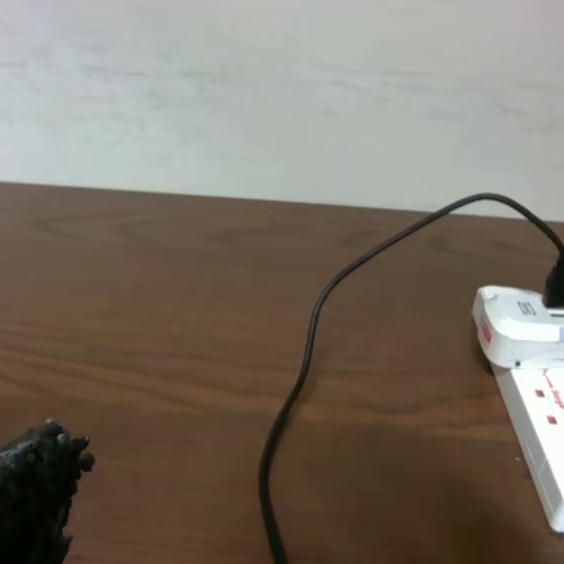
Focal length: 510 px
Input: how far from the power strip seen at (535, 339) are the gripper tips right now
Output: about 26.5 cm
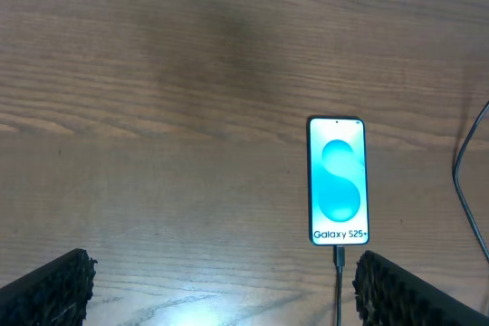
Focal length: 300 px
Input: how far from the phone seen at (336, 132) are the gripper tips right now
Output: about 31.5 cm
